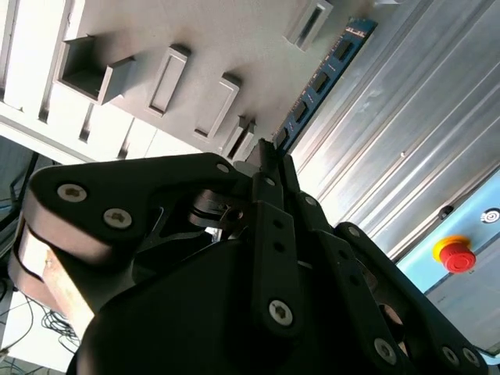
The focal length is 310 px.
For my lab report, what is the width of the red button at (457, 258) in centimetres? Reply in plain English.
To grasp the red button at (457, 258), the gripper must open about 2.7cm.
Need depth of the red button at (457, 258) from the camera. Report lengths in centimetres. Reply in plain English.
Relative to the camera, the red button at (457, 258) sits at a depth of 29.4cm.
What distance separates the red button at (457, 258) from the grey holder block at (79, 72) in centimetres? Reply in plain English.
From the red button at (457, 258) to the grey holder block at (79, 72) it is 37.8cm.
